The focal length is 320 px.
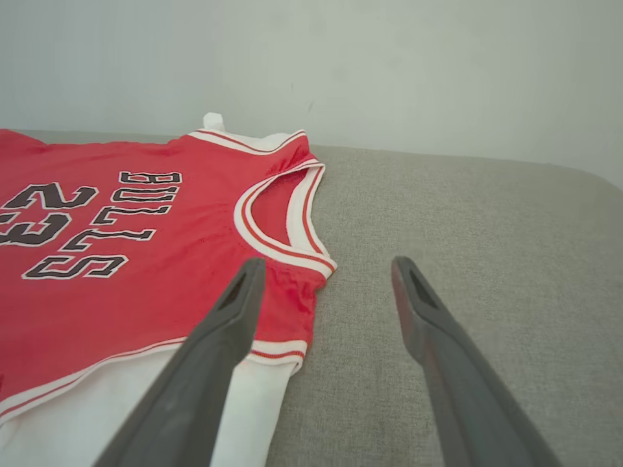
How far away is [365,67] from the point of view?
1.683 ft

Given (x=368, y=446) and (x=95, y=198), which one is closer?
(x=368, y=446)

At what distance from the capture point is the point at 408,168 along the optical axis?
37.0 centimetres

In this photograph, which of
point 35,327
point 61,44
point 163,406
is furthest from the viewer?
point 61,44

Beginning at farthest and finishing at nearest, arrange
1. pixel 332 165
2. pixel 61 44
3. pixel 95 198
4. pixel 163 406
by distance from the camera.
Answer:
pixel 61 44
pixel 332 165
pixel 95 198
pixel 163 406

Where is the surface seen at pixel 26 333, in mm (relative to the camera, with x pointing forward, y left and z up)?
(205, 176, -62)

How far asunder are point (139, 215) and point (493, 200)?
334 millimetres

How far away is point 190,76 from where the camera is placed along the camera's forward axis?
56.8 centimetres

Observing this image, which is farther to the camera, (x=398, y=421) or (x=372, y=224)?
(x=372, y=224)

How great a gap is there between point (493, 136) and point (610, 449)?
1.703ft

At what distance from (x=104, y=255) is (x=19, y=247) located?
73mm

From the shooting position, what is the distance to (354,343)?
194 millimetres

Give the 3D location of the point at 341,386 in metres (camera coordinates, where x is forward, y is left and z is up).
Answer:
(0.176, -0.016, -0.085)

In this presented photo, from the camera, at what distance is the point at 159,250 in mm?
249

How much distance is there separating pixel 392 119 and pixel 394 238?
1.210 feet

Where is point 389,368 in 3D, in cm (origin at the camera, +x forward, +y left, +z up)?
(18.3, -4.5, -7.8)

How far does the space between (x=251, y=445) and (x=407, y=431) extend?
7.7cm

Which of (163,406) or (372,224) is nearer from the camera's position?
(163,406)

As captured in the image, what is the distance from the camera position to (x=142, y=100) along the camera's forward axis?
60.7 centimetres

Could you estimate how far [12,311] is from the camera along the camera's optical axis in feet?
0.712

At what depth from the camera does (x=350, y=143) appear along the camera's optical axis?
599mm

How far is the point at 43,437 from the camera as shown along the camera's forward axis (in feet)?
0.543

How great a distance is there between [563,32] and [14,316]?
702mm
